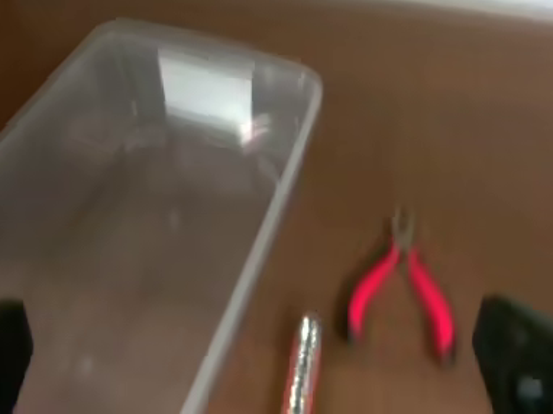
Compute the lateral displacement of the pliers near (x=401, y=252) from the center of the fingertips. 11.0 cm right
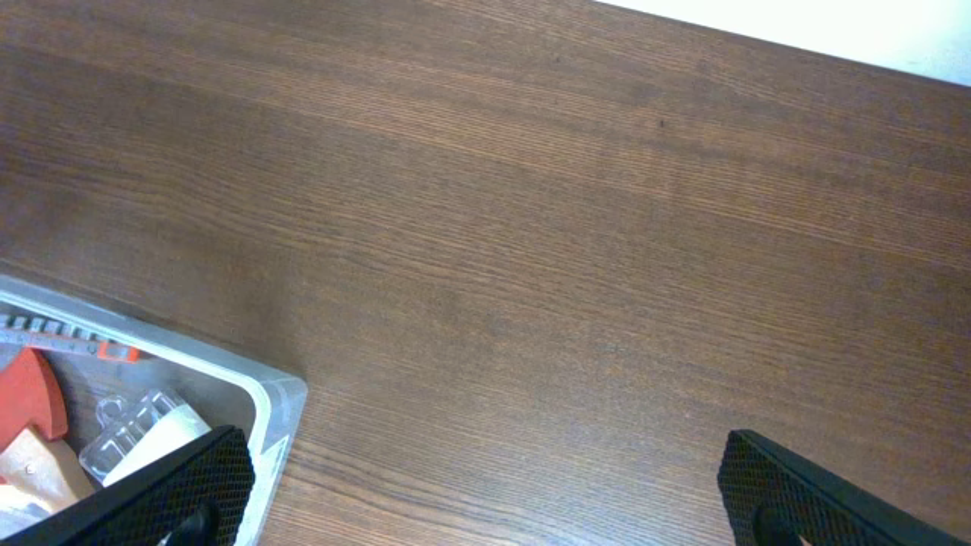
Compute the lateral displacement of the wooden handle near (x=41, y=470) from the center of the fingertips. 30.2 cm left
